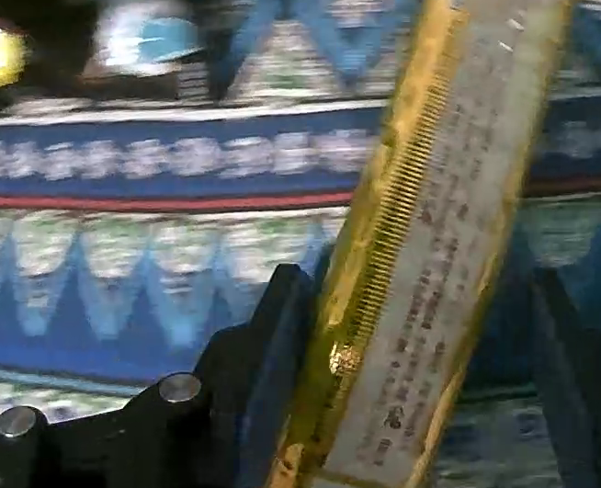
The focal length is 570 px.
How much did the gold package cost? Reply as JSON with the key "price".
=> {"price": "can't tell from the photo"}
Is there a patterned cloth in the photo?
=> Yes, there is.
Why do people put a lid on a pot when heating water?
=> A lid keeps the heat in, so the water boils sooner.
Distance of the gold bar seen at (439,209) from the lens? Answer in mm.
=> Measured from the camera, the gold bar seen at (439,209) is 114 millimetres away.
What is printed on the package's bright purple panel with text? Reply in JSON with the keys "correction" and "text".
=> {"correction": "The panel with text is pale grey, not bright purple", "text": "too blurry to read"}
